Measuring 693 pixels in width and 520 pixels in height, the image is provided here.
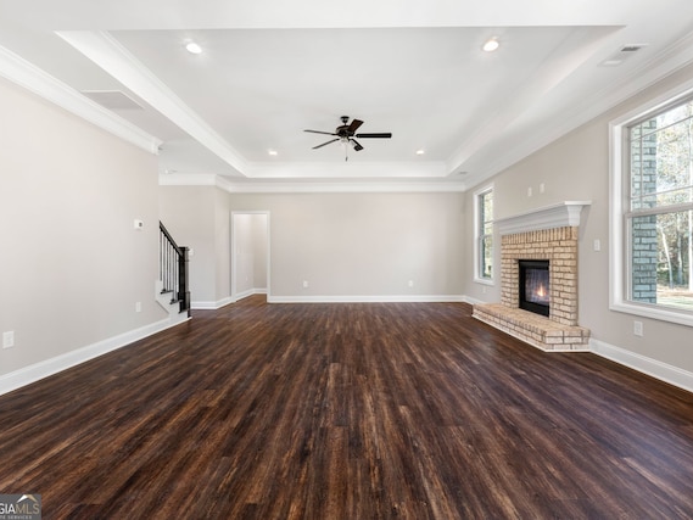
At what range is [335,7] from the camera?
222 cm

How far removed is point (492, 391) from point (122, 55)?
4402 mm

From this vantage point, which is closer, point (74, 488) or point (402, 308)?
point (74, 488)

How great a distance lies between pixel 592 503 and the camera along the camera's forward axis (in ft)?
4.53

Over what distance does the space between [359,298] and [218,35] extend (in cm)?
573

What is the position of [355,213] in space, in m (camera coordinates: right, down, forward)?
(0.21, -1.07, 7.61)

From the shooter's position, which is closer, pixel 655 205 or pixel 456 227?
pixel 655 205

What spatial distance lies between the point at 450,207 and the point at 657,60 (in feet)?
15.9

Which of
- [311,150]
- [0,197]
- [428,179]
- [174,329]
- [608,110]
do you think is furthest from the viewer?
[428,179]

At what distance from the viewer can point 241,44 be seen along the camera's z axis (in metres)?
2.98

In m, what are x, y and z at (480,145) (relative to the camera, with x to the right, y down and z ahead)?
(2.09, -1.78, 5.06)

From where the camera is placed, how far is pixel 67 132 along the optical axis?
3.34 m

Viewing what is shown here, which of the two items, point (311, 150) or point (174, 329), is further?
point (311, 150)

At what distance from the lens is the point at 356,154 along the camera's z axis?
6267mm

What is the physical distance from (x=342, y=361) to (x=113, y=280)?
9.51ft

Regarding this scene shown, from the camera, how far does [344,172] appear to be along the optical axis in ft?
22.3

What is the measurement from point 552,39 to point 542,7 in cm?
84

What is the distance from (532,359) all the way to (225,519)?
3136 mm

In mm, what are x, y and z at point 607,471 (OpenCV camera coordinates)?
(1287, 1046, 1588)

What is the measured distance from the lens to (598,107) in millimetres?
3439

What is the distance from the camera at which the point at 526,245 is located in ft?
15.9

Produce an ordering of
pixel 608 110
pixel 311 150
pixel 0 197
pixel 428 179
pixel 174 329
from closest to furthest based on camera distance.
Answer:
pixel 0 197
pixel 608 110
pixel 174 329
pixel 311 150
pixel 428 179

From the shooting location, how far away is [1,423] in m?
2.19
